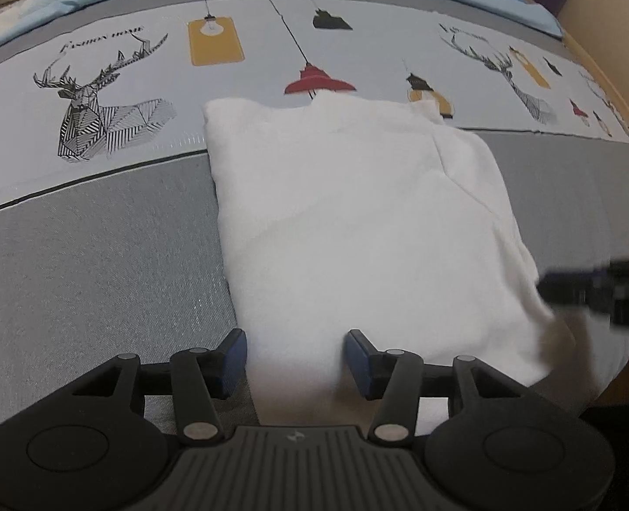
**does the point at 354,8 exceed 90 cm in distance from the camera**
No.

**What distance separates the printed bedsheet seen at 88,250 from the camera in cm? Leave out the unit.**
20.1

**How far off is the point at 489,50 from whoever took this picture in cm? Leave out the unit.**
45.8

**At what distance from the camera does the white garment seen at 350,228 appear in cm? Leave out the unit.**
19.5

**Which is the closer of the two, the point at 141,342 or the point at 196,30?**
point at 141,342

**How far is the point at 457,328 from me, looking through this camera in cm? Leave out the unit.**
19.0

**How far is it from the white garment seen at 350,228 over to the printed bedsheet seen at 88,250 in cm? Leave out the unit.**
19.1

